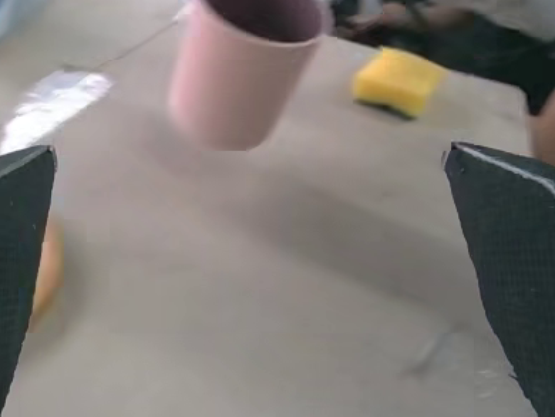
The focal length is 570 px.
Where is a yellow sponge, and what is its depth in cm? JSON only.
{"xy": [397, 81], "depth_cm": 49.8}
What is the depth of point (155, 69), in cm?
52.3
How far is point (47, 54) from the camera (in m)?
0.521
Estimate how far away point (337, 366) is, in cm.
27.1
